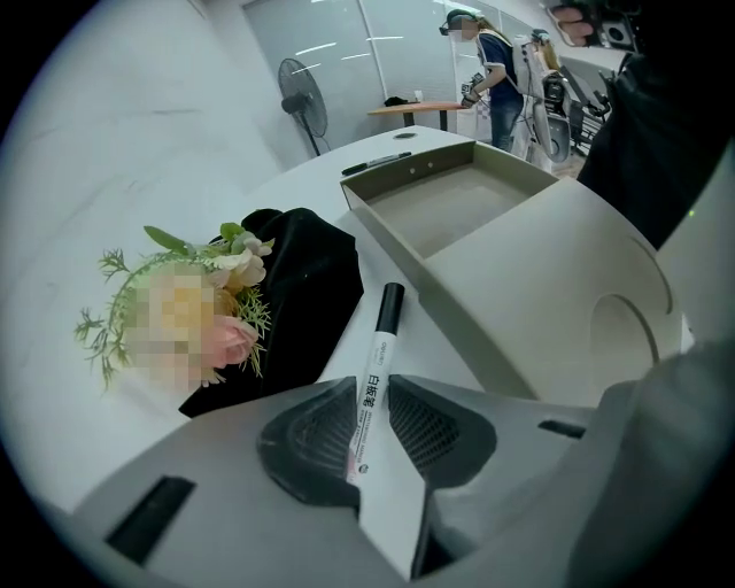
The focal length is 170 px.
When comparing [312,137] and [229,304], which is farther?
[312,137]

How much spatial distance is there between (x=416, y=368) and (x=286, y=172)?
23.03 inches

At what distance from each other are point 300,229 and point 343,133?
211.9cm

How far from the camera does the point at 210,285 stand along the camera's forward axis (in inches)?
3.75

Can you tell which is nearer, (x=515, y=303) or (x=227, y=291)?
(x=515, y=303)

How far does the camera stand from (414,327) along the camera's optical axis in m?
0.124

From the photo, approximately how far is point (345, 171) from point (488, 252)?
1.007 ft

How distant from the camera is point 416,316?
128mm

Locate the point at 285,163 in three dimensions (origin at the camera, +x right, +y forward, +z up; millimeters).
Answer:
(-899, 1513, 1391)

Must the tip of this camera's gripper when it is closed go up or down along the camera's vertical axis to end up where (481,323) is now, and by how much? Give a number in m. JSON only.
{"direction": "up", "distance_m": 0.039}

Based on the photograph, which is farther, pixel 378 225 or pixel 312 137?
pixel 312 137

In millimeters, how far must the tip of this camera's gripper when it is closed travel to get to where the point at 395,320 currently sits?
38

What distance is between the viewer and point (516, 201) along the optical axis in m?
0.168

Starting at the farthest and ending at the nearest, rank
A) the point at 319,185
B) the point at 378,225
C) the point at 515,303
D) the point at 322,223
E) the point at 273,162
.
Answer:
the point at 273,162 → the point at 319,185 → the point at 322,223 → the point at 378,225 → the point at 515,303

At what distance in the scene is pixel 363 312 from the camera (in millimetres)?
141

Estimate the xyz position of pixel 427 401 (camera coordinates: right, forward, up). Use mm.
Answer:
(28, 72, -52)

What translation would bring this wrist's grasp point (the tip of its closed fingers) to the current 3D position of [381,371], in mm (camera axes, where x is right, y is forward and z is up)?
(1, 2, -1)

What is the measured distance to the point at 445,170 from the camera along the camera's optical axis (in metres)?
0.226

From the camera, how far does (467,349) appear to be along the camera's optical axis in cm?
9.1

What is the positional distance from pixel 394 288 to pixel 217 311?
0.130 m

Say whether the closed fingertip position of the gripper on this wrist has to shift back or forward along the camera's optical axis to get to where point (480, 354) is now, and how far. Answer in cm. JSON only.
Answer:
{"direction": "back", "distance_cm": 3.0}

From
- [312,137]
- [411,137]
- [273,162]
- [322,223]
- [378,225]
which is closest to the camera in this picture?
[378,225]

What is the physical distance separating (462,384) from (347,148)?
58.0 cm

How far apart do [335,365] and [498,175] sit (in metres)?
0.330

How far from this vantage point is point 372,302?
144mm

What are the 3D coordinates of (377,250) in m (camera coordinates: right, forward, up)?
(0.009, 0.172, 0.042)

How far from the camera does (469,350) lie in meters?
0.090
